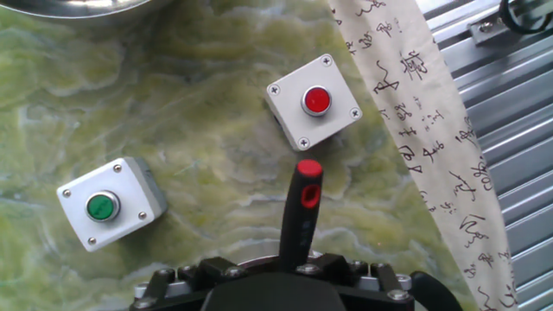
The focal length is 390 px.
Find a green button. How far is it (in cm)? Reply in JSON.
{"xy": [100, 207], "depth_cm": 36.6}
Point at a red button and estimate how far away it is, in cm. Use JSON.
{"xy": [317, 96], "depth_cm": 37.3}
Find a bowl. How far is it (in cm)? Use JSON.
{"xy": [100, 17], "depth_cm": 32.1}
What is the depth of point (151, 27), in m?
0.450
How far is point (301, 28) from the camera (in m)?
0.466
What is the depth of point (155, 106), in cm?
45.1
